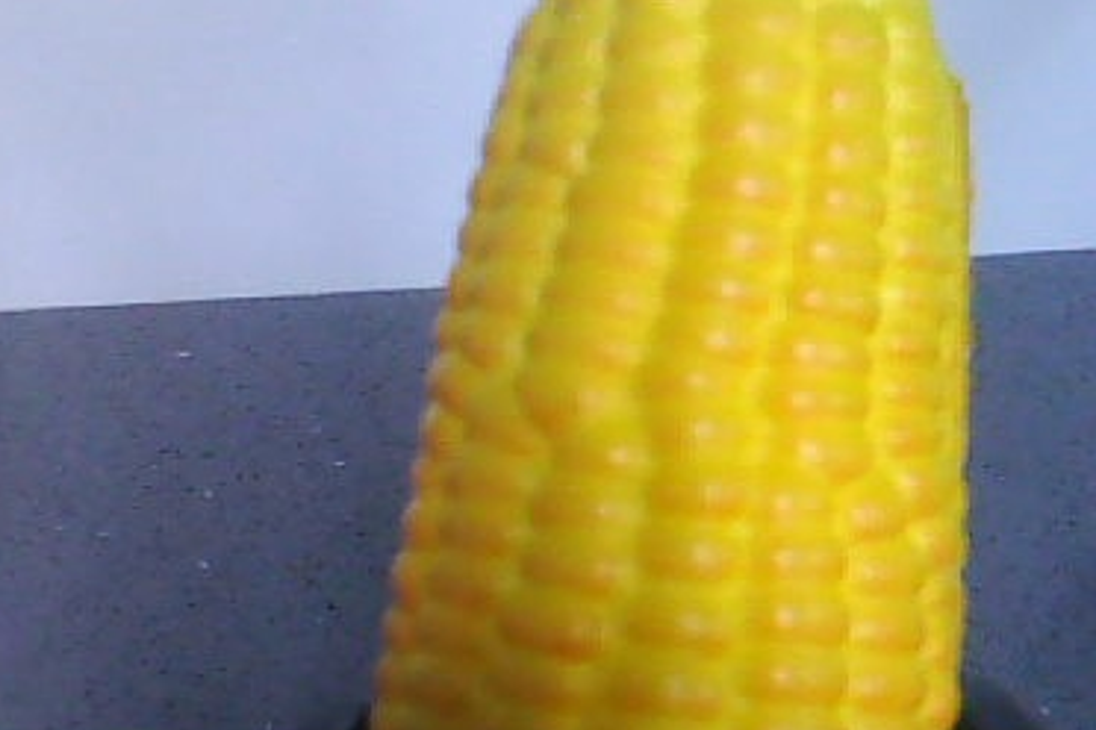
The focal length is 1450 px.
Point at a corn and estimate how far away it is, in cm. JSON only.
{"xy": [664, 719], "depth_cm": 9.5}
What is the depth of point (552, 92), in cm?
10.7
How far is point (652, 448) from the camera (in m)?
0.10
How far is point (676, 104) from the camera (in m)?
0.10
